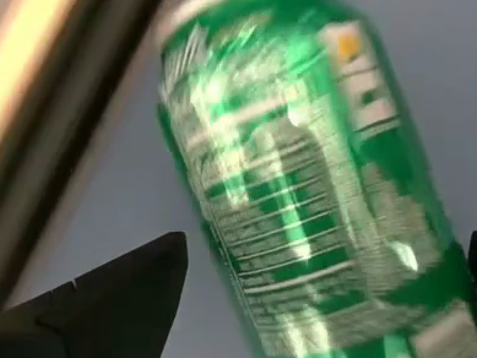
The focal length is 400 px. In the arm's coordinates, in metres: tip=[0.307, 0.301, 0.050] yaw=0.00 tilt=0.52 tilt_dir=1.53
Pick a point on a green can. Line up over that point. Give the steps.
Green can: at (292, 137)
Where the gripper would land: (329, 250)
Gap right in the image ≈ -0.010 m
Gap up in the image ≈ 0.022 m
Image right, in the arm's axes = (cos(yaw), sin(yaw)) = (cos(0.00), sin(0.00)) = (1.000, 0.000)
Image up, in the arm's axes = (-sin(yaw), cos(yaw)) = (0.000, 1.000)
Move = gap right · image right + gap up · image up = -0.010 · (1.000, 0.000) + 0.022 · (0.000, 1.000) = (-0.010, 0.022) m
New position = tip + move = (0.307, 0.301) + (-0.010, 0.022) = (0.297, 0.323) m
Distance to move = √((-0.010)² + 0.022²) = 0.024 m
Lined up to begin with (within 0.02 m)? 0.024 ≥ 0.02, so no
